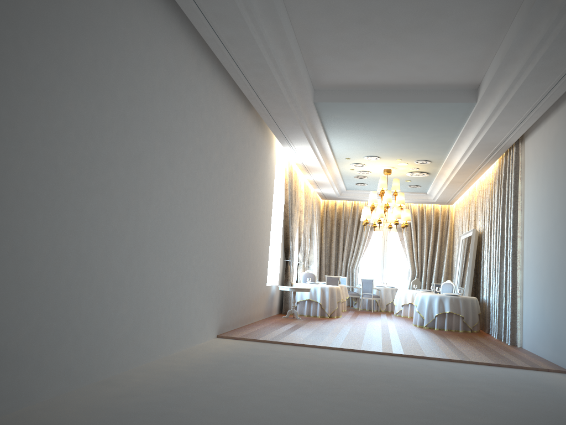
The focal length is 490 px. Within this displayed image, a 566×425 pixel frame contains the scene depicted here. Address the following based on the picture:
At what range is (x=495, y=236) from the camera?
11.5 metres

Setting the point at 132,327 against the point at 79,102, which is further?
the point at 132,327

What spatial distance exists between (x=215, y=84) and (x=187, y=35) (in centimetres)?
120

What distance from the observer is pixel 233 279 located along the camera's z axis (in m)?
8.94

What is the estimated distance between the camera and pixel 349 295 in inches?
677

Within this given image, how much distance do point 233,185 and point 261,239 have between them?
8.25ft

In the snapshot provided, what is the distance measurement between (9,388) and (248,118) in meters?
6.73

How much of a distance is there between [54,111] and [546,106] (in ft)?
23.9

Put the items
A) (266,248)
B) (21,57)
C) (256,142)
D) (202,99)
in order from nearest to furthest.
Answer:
(21,57) → (202,99) → (256,142) → (266,248)

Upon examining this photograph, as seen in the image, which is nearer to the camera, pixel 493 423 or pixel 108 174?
pixel 493 423

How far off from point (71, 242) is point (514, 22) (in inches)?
230

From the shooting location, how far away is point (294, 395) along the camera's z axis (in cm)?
472

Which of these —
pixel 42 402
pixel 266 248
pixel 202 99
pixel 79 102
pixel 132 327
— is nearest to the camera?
pixel 42 402

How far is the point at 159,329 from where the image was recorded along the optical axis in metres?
6.00

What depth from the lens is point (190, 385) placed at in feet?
15.7

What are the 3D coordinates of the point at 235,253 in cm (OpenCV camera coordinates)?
(-87, 75, 900)

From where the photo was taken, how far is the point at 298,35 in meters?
7.15

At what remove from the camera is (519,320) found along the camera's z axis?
968cm

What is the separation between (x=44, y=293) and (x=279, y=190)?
962 cm

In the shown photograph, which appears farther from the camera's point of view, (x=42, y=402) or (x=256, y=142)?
(x=256, y=142)

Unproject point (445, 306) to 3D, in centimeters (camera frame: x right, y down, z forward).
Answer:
(396, 229, 1192)

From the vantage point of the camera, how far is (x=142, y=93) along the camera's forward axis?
5.32 m

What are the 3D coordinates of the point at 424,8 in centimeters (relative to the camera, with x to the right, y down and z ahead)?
(179, -258, 620)
